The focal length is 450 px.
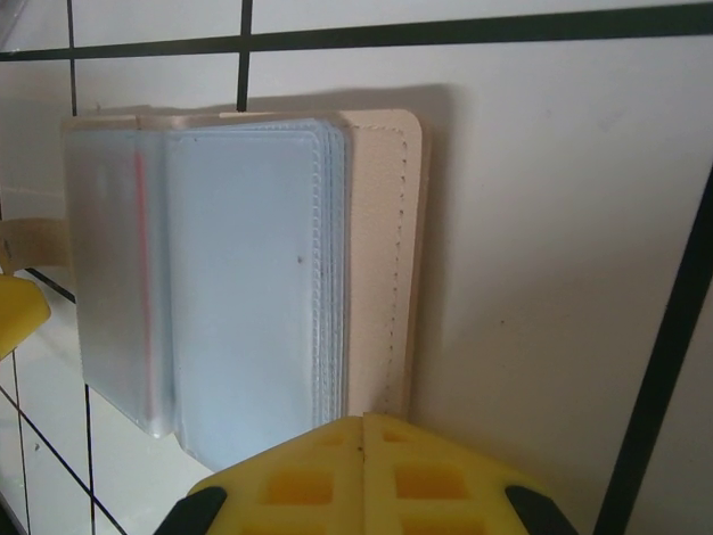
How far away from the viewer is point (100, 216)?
0.148 meters

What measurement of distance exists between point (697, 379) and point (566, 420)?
0.066 feet

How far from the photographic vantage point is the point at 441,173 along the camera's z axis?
83 mm

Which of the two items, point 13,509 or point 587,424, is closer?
point 587,424

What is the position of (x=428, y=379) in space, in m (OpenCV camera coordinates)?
(0.015, 0.023, 0.090)

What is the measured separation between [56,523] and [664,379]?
32.0cm

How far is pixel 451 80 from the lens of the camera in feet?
0.261

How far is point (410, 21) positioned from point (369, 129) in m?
0.021

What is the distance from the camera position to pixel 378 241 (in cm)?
8.7

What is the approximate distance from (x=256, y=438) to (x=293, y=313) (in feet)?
0.127

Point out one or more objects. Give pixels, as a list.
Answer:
- clear sleeves [253, 281]

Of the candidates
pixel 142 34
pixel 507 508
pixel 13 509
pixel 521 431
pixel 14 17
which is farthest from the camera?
pixel 13 509

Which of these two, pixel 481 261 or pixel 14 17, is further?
pixel 14 17

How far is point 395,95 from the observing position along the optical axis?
0.087m

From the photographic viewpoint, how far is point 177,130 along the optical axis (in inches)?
4.69

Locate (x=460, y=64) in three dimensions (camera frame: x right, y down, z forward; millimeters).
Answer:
(18, -35, 78)

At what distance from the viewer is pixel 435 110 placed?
3.23 inches

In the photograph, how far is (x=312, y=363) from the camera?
0.098 meters
